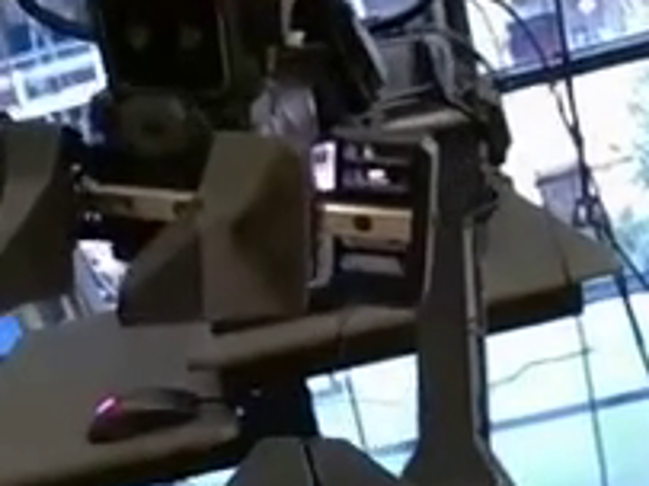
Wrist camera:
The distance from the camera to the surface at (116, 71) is 35.9 centimeters.
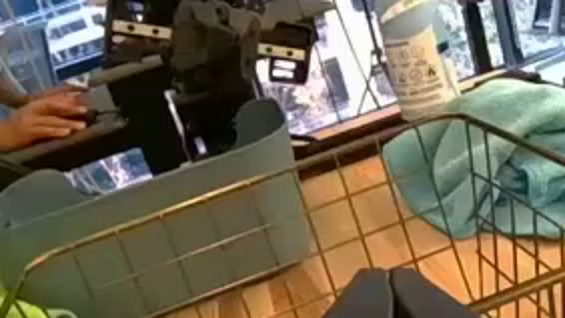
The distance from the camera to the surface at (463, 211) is 50.9 centimeters.
